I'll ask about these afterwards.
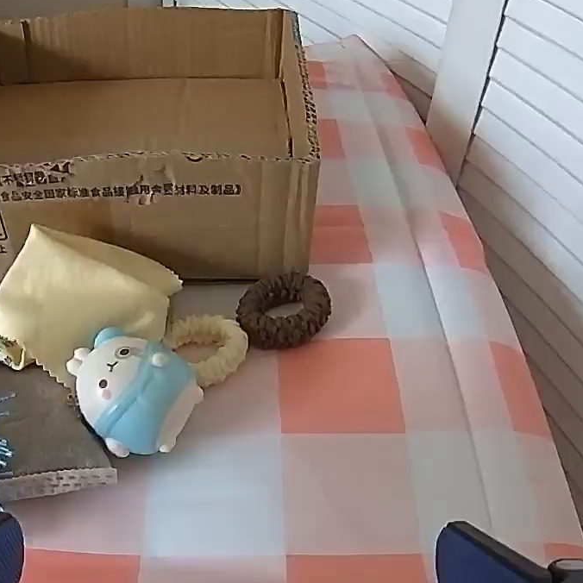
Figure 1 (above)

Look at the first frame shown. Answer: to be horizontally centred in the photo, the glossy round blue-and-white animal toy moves right.
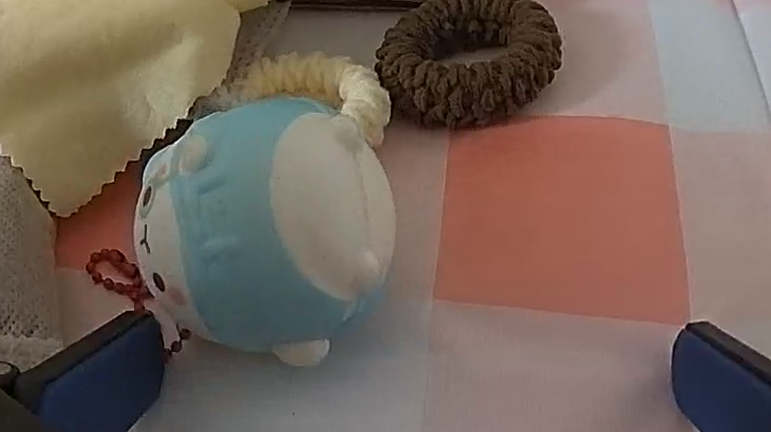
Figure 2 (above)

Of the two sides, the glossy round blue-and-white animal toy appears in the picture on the left.
